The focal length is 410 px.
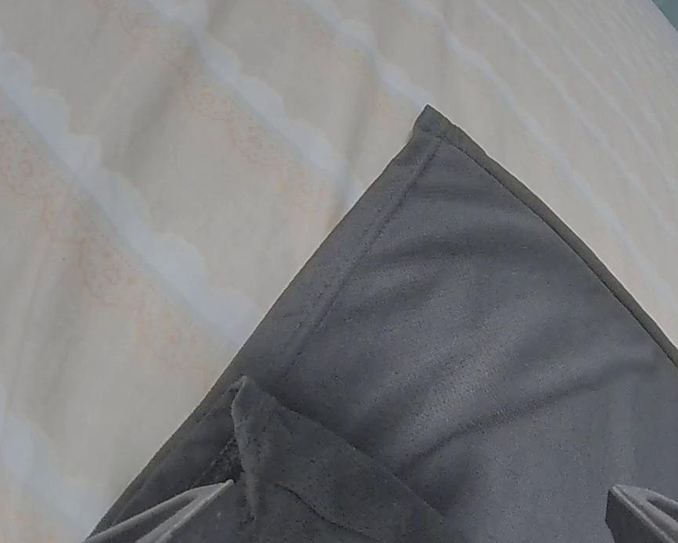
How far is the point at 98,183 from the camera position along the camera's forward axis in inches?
5.49

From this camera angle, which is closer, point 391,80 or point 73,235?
point 73,235

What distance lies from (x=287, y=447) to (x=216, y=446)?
0.073 feet

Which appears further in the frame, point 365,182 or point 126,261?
point 365,182

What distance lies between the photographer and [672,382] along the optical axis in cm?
21.6

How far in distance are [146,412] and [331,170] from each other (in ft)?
0.392

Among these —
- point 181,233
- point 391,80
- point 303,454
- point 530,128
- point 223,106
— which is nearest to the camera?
point 303,454

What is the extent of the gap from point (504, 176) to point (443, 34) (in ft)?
0.385

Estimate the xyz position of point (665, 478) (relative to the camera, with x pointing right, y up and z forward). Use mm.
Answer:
(202, -132, 184)

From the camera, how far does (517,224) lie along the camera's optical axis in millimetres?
204

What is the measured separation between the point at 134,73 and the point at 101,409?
0.432 ft

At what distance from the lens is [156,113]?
157 millimetres

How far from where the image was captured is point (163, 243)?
0.469 feet

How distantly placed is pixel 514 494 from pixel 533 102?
0.858 feet

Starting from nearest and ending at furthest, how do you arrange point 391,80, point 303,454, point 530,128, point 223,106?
point 303,454, point 223,106, point 391,80, point 530,128

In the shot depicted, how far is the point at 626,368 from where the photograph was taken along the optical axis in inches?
7.91

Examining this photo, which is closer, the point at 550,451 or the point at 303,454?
the point at 303,454

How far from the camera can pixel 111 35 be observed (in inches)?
6.33

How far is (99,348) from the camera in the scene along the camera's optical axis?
0.123 metres

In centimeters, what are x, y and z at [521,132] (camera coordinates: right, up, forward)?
(11.7, 9.4, 24.5)

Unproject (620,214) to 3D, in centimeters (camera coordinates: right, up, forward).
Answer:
(21.4, 4.7, 26.4)

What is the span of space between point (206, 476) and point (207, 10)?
203mm

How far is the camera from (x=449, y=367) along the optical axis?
0.522ft
